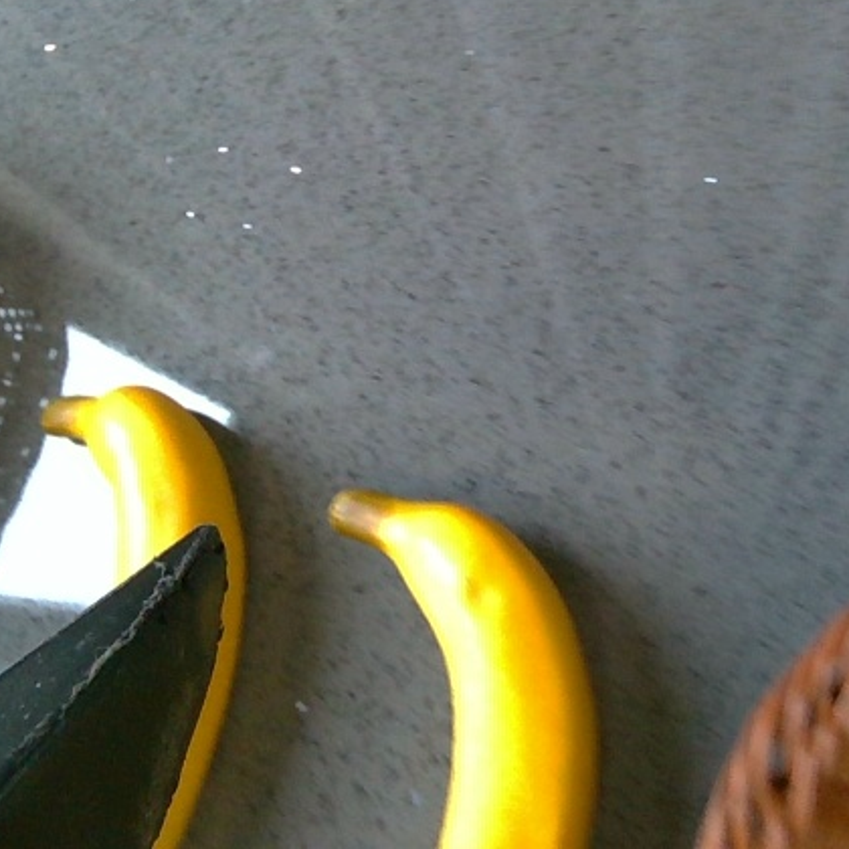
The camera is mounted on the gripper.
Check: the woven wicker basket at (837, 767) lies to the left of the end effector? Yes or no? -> No.
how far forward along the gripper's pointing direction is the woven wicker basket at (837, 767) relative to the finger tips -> Around 25 mm.
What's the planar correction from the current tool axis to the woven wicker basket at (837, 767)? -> Right 62 mm; down 80 mm.
